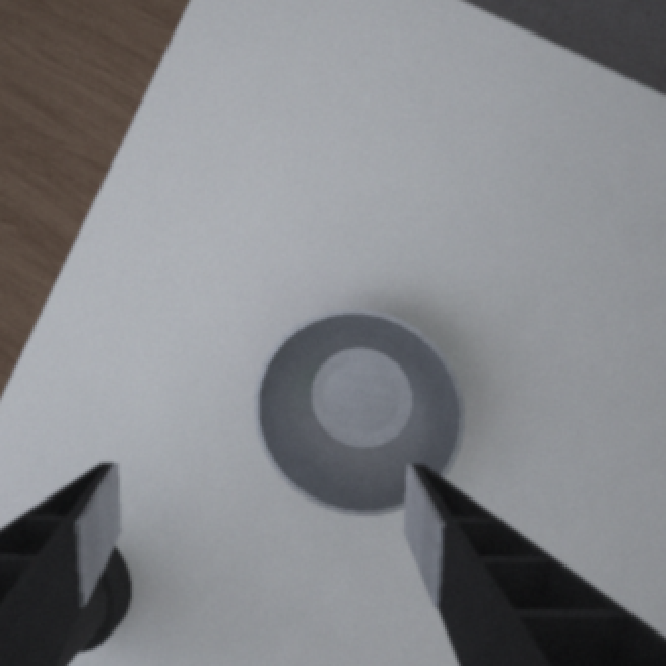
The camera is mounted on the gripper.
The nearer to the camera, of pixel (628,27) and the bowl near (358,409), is the bowl near (358,409).
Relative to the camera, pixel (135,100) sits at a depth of 106.1 centimetres.
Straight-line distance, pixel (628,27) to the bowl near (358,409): 74.6 centimetres.
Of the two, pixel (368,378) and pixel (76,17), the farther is pixel (76,17).
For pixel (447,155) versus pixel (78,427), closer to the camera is pixel (447,155).
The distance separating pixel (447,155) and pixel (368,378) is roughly 14.4 centimetres.
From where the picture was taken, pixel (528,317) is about 33.7 centimetres away.
